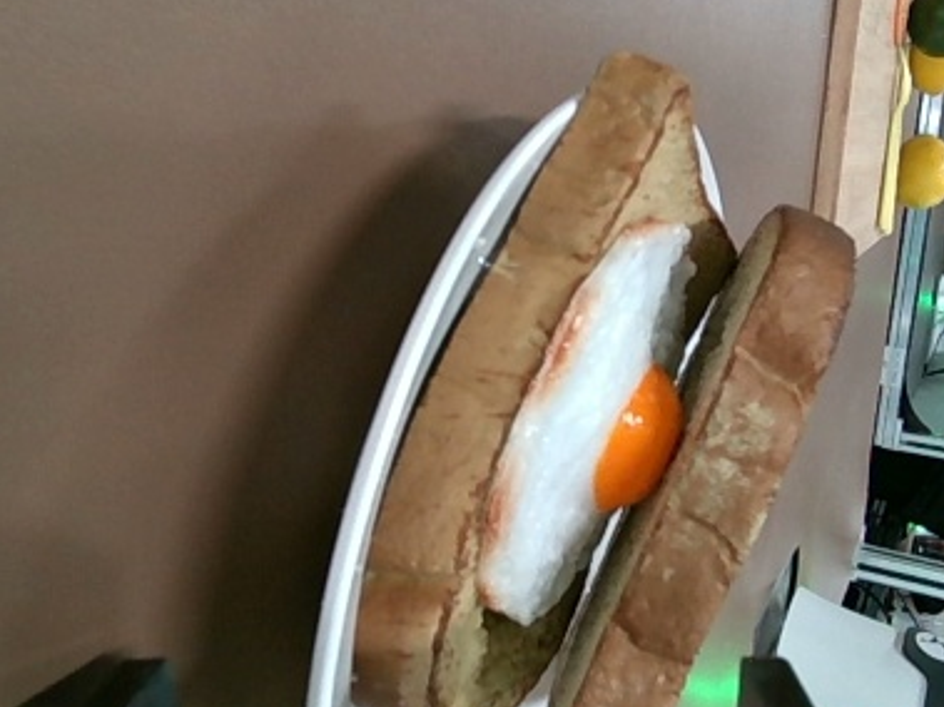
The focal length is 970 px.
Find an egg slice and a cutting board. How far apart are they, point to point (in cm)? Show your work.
Egg slice: at (596, 429), depth ≈ 18.5 cm
Cutting board: at (863, 65), depth ≈ 66.4 cm
Offset in the image plane ≈ 29.5 cm
Depth offset = 66.4 - 18.5 = 47.9 cm
Total distance = √(offset in the image plane² + depth offset²) = √(29.5² + 47.9²) = 56.3 cm
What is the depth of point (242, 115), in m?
0.154
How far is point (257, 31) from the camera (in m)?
0.154
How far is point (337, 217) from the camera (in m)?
0.182
